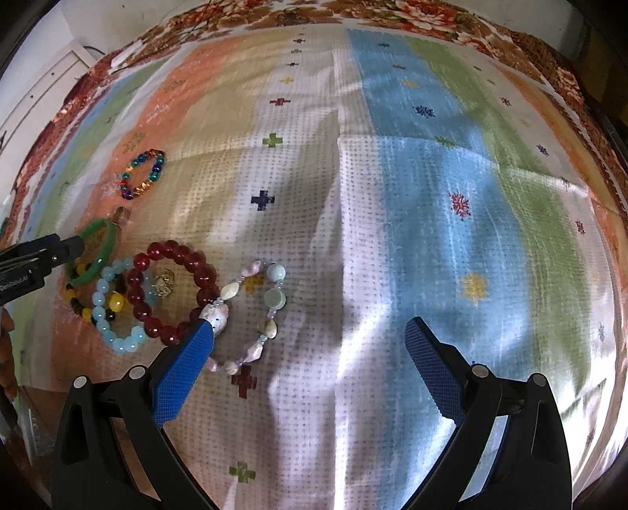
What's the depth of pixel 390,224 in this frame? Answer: Pixel 390,224 sits about 144 mm away.
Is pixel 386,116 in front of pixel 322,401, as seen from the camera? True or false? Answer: false
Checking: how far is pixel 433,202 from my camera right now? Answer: I'd say 148 mm.
